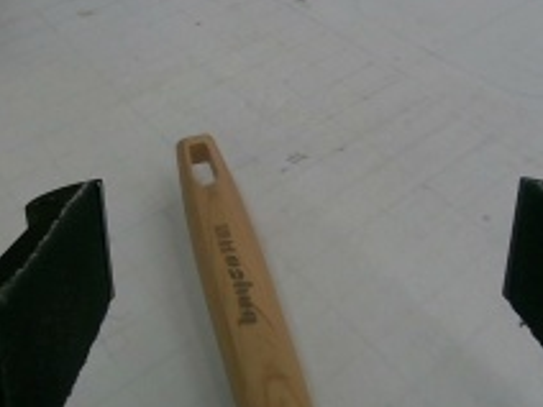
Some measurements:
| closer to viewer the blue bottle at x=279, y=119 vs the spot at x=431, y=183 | Blue bottle not visible |
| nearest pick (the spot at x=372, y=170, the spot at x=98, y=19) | The spot at x=372, y=170 |
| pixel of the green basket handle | No green basket handle visible |
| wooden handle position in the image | x=239, y=298 |
